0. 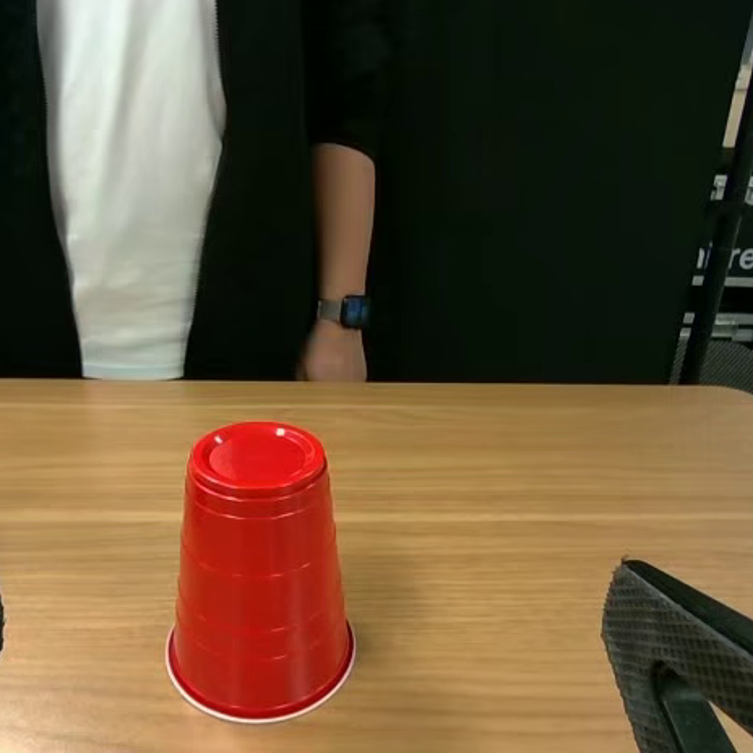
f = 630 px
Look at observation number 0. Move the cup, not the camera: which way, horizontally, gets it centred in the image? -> Right
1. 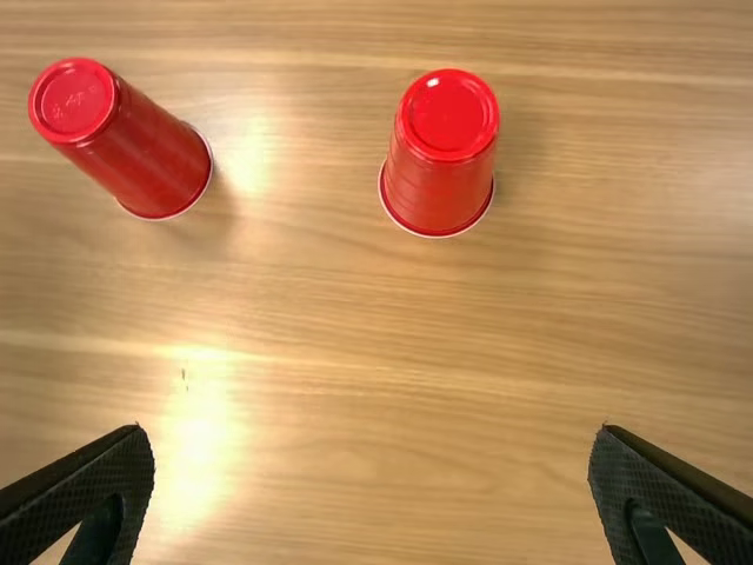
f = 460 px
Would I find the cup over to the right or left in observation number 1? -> Left
